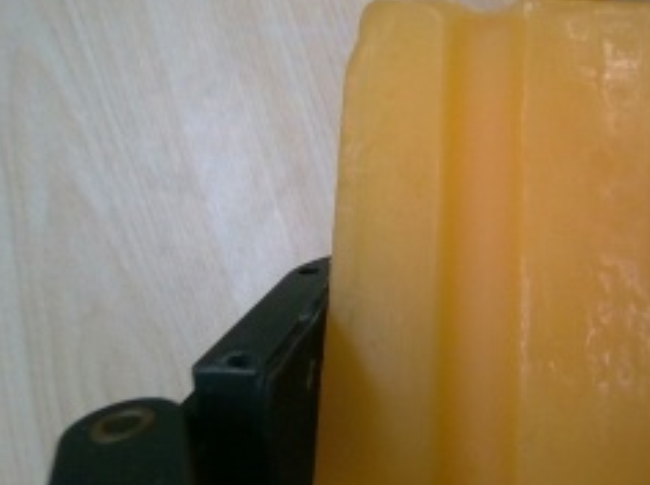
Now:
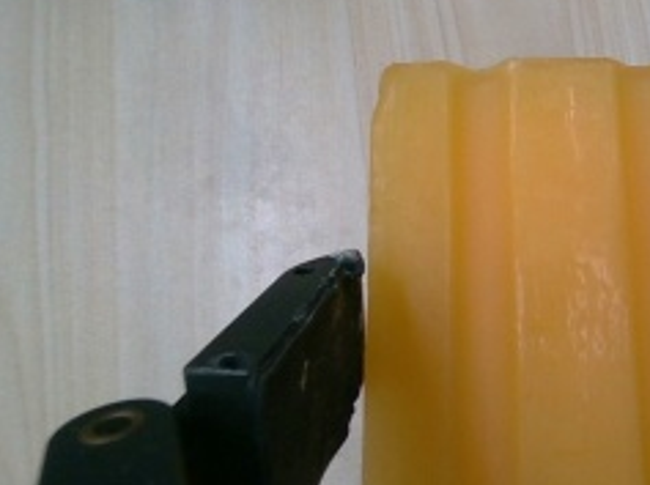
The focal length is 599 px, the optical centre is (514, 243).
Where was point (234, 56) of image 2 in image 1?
out of view
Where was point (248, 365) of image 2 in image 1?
on the gripper
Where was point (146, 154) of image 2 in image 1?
out of view
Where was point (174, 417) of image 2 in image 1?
on the gripper
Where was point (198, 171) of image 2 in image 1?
out of view
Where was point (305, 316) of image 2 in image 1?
on the gripper
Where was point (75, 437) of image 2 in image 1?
on the gripper
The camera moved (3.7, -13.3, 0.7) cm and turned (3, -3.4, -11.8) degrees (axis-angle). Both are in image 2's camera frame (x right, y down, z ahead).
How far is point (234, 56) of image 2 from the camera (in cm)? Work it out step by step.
Match in image 1: out of view, so can't triangulate
Depth by eye: about 20.8 cm
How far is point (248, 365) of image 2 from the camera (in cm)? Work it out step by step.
Match in image 1: it moves with the camera, so can't triangulate
Depth by eye: about 6.3 cm
